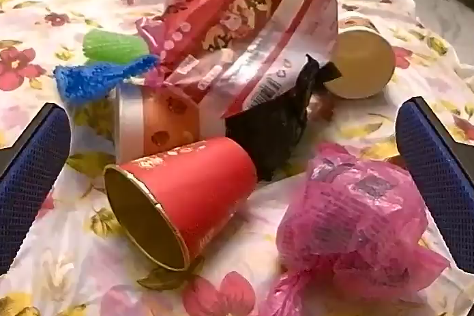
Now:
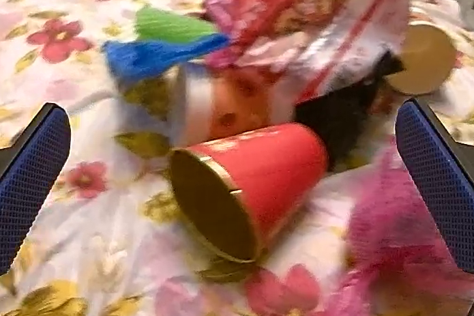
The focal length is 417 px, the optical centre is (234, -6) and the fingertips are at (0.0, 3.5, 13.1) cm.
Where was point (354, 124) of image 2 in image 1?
[285, 135]
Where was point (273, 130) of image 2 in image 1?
[200, 145]
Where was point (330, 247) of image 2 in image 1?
[265, 254]
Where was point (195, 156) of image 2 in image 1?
[123, 174]
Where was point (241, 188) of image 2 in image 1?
[161, 202]
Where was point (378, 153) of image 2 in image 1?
[314, 160]
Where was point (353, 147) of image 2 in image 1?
[289, 156]
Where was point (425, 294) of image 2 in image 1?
[362, 298]
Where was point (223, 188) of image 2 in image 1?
[148, 203]
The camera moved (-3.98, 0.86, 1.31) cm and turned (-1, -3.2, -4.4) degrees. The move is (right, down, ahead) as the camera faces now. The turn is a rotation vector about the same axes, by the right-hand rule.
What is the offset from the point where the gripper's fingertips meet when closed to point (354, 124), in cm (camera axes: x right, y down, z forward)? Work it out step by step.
In image 1: (285, 135)
Lens distortion: too large to triangulate
Depth by eye ≈ 30.1 cm
Right of the camera ≈ 9.2 cm
Down from the camera ≈ 10.0 cm
From the fingertips = (right, down, depth) − fingertips = (9.2, 10.0, 30.1) − (0.0, 3.5, 13.1) = (9.2, 6.5, 17.0) cm
Would closing now pinch that exact spot? no
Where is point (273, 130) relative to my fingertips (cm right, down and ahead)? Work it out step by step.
In image 1: (200, 145)
Lens distortion: small
Corrected for the turn = (200, 145) rotated by (1, 3.2, 4.4) degrees = (212, 134)
Disparity in x = 212 − 273 = -61 px
Pixels from centre = 212 − 234 = -22 px
Depth = (focal length × move right − pixels from centre × move ahead) ÷ disparity = (417 × (-3.98) − (-22) × 1.31) ÷ (-61) = (-1659.66 − (-28.82)) ÷ (-61) = -1630.84 ÷ (-61) = 26.7 cm
Right of the camera ≈ 2.6 cm
Down from the camera ≈ 9.1 cm
From the fingertips = (right, down, depth) − fingertips = (2.6, 9.1, 26.7) − (0.0, 3.5, 13.1) = (2.6, 5.6, 13.6) cm
Would closing now pinch that exact spot? no
